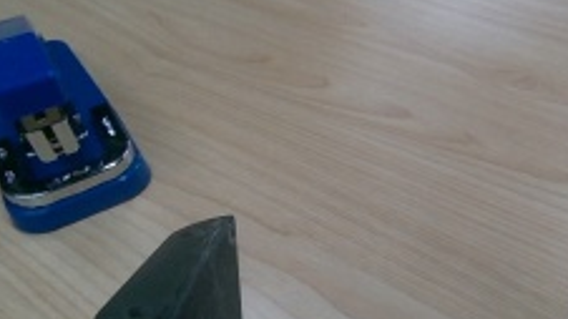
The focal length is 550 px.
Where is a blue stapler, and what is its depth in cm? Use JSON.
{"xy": [69, 162], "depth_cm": 22.4}
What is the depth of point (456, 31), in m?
0.327
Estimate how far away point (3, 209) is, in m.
0.232
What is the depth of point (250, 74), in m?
0.298
